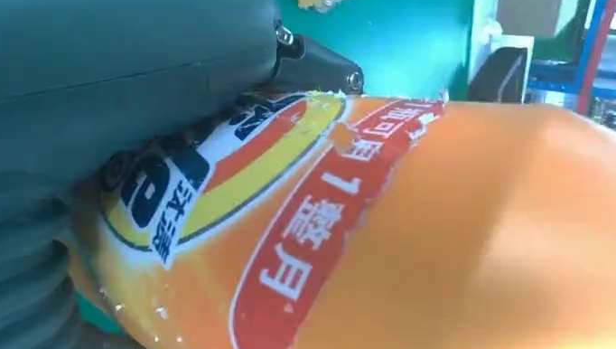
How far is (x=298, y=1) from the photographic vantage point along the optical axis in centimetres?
33.4

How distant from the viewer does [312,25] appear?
14.05 inches

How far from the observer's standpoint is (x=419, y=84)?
0.55m

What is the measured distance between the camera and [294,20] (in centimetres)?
34.0

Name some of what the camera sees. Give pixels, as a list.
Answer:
- bottle (457, 250)
